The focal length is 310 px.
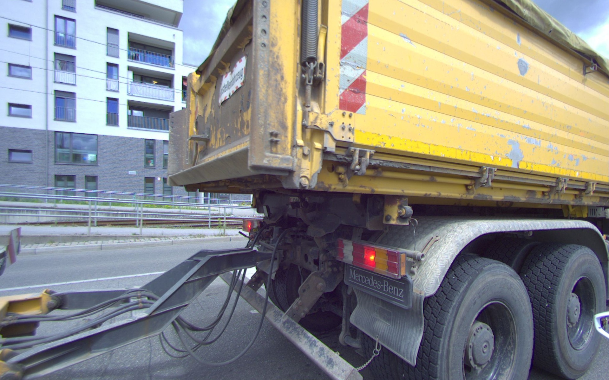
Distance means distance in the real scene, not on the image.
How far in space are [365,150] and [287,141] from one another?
38cm

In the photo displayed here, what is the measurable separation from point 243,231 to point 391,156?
7.49 feet

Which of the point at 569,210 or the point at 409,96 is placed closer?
the point at 409,96

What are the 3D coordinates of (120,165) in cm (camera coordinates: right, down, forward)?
(-1639, -223, 2741)

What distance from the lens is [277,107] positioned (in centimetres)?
147

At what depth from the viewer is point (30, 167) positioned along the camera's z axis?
959 inches

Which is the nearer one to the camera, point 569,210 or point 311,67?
point 311,67

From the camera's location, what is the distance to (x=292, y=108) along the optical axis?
1.20 meters

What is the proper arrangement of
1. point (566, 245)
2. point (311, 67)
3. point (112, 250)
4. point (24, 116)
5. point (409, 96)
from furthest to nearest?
point (24, 116) > point (112, 250) > point (566, 245) > point (409, 96) > point (311, 67)

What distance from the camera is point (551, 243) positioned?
2.71 m

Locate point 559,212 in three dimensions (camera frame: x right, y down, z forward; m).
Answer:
(2.68, 0.21, 3.30)

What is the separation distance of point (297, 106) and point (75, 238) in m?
9.19

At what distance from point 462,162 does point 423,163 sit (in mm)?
218

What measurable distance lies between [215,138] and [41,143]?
30.1 meters

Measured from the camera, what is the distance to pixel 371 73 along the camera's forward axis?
1.20 m

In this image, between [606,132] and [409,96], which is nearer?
[409,96]

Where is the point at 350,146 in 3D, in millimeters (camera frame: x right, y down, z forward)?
(212, -214, 1516)

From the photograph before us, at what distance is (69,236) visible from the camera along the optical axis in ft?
26.3

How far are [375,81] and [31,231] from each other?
33.2 ft

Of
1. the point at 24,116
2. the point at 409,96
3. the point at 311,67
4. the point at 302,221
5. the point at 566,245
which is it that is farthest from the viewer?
the point at 24,116

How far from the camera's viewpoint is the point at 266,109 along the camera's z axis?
1.44 m

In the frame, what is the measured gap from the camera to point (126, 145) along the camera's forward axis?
27.6 meters

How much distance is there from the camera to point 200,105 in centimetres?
317
